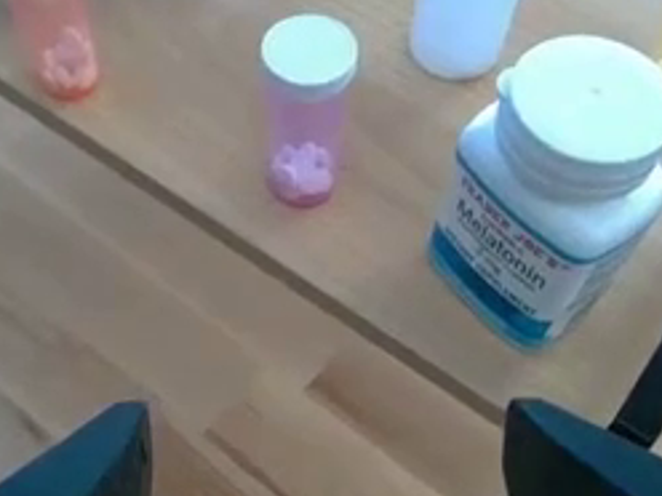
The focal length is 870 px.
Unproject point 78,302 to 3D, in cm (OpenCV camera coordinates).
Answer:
(-12.8, 2.8, 42.7)

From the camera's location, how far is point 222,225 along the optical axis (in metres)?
0.28

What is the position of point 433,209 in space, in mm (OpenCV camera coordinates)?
(33, -12, 289)

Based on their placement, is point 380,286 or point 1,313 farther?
point 1,313

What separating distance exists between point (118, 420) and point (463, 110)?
236 millimetres

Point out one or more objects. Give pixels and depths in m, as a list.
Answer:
- big labelled white bottle (559, 185): 0.206 m

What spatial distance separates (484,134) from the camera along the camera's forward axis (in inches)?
8.90

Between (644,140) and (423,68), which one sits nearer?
(644,140)

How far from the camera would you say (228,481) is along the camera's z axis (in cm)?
38.6

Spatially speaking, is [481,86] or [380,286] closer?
[380,286]

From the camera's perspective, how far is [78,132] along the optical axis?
0.30 meters

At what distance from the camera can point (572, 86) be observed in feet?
0.68

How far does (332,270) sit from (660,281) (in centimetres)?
10.3

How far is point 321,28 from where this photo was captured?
244 mm

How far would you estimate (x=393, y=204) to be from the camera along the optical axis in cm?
28.9

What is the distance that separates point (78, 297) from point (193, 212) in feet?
0.55

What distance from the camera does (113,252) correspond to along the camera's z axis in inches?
17.47

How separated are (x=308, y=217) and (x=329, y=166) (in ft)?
0.06
